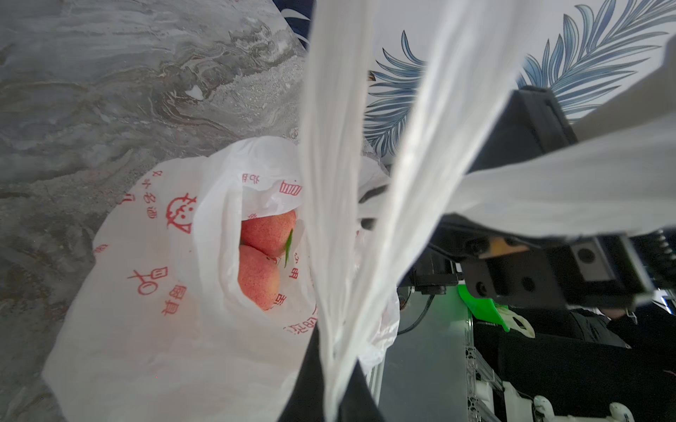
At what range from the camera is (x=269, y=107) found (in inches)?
15.12

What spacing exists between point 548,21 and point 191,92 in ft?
1.876

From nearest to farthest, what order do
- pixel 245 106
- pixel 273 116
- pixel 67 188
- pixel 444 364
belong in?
pixel 67 188
pixel 245 106
pixel 273 116
pixel 444 364

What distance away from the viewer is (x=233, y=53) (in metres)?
0.358

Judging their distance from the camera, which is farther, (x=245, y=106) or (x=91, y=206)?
(x=245, y=106)

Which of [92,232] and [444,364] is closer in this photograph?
[92,232]

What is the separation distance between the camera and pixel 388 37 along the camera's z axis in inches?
19.42

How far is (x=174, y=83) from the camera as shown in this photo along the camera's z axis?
0.284m

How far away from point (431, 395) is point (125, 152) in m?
0.683

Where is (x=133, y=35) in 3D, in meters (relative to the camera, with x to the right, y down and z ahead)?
(-0.223, -0.172, 0.264)

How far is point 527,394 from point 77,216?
1.290 meters

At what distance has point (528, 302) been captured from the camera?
0.490 ft

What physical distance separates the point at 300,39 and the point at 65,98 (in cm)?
40.4

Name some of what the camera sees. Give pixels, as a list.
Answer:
- pink peach (263, 256)

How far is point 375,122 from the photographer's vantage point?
0.623m

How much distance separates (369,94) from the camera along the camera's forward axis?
0.584 m

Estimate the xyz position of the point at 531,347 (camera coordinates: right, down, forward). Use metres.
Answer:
(0.809, 0.566, 0.963)

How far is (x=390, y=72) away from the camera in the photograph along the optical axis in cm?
53.6
